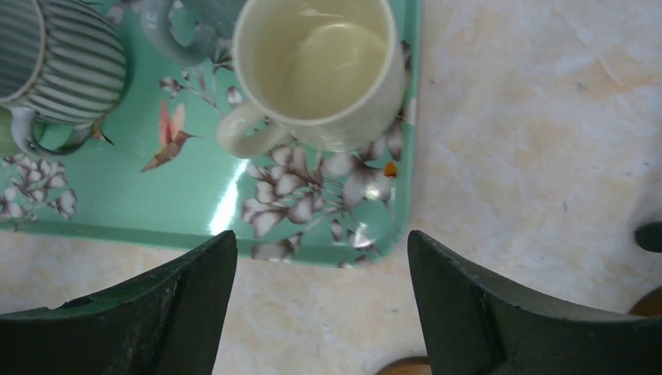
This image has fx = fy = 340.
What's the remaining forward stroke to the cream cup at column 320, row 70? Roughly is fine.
Roughly 16 cm.

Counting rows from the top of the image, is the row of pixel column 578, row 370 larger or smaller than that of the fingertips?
Larger.

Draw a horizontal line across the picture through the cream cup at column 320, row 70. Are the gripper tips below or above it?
Below.

